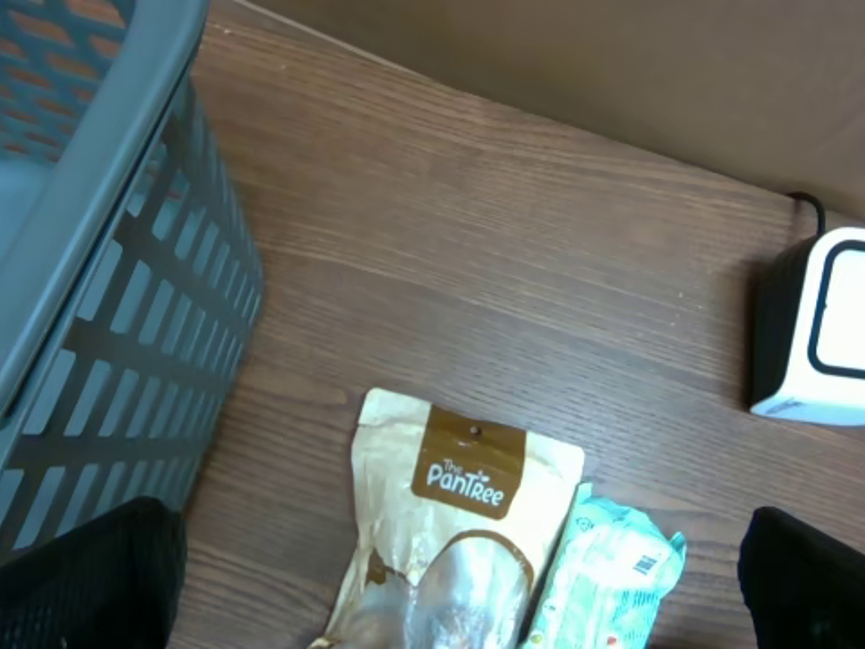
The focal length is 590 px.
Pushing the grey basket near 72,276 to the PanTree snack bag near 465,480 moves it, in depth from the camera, farther
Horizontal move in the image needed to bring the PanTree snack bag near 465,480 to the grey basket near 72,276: left.
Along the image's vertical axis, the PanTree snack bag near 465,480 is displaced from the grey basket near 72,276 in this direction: down.
